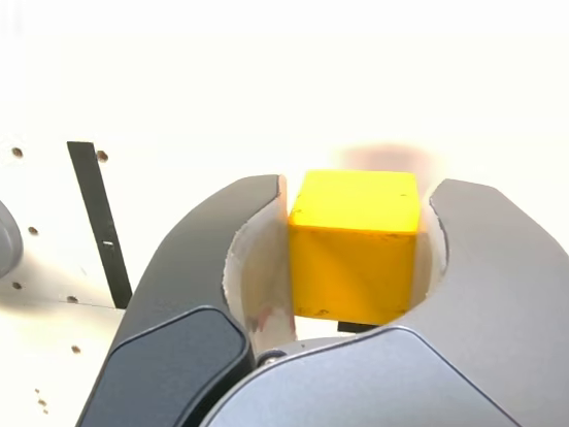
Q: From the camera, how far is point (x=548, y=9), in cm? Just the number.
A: 19.4
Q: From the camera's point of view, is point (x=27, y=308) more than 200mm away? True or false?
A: true
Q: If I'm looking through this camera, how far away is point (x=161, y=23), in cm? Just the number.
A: 22.5
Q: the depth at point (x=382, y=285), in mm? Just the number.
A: 118
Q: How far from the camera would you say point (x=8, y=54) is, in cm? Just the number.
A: 24.7
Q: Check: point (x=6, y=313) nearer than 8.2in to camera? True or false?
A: false
